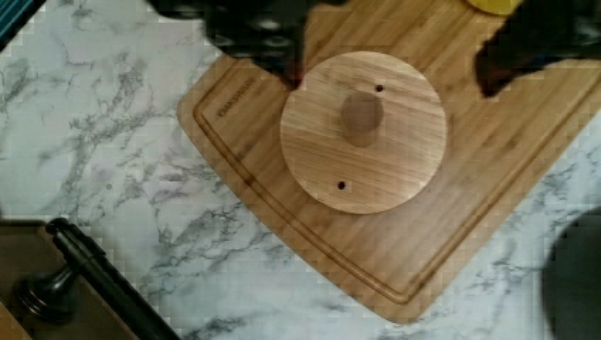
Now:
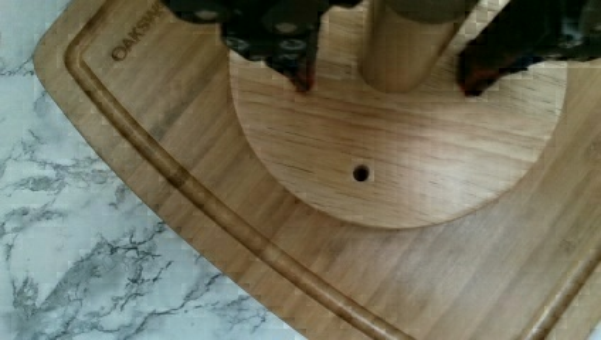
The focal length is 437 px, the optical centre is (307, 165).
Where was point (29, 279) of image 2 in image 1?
[167, 228]
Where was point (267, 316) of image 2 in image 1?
[292, 256]
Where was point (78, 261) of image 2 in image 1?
[194, 220]
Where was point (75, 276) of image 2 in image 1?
[192, 228]
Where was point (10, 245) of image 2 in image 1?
[157, 209]
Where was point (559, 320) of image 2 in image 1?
[440, 267]
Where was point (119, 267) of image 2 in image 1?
[216, 224]
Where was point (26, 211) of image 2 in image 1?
[166, 192]
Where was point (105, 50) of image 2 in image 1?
[214, 110]
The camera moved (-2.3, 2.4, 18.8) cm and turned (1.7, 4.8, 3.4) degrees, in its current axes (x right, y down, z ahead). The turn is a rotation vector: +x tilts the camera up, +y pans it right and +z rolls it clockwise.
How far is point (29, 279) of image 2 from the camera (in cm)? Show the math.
Same point in image 1: (167, 228)
Lens distortion: small
Corrected for the turn = (167, 228) rotated by (-1.7, -4.8, -3.4) degrees = (129, 253)
Shift in x = 129 − 29 = 100 px
Pixels from centre = 129 − 307 = -178 px
Depth = (focal length × move right − pixels from centre × move ahead) / shift = (437 × (-2.3) − (-178) × 18.8) / 100 = (-1005.1 − (-3346.4)) / 100 = 2341.3 / 100 = 23.4 cm
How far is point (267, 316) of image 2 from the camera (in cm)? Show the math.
Same point in image 1: (292, 256)
Lens distortion: small
Corrected for the turn = (292, 256) rotated by (-1.7, -4.8, -3.4) degrees = (261, 272)
Shift in y = 272 − 316 = -44 px
Pixels from centre = 272 − 165 = 107 px
Depth = (focal length × move down − pixels from centre × move ahead) / shift = (437 × 2.4 − 107 × 18.8) / (-44) = (1048.8 − 2011.6) / (-44) = -962.8 / (-44) = 21.9 cm
